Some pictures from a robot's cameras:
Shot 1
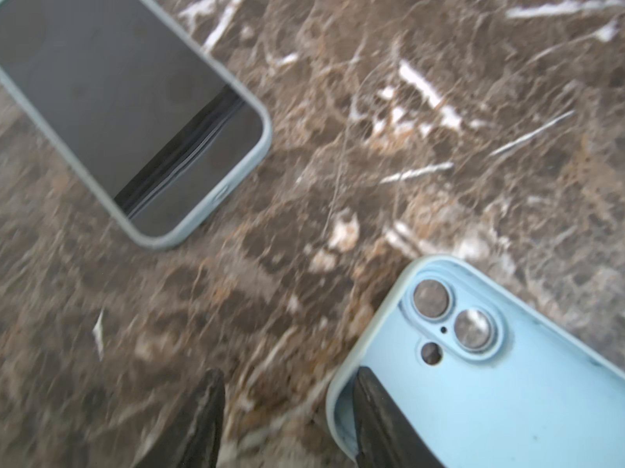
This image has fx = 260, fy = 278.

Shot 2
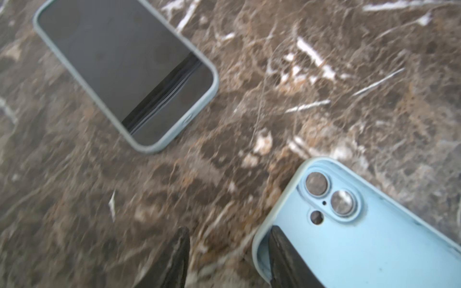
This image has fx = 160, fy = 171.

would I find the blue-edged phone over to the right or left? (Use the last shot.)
Left.
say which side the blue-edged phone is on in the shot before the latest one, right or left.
Left.
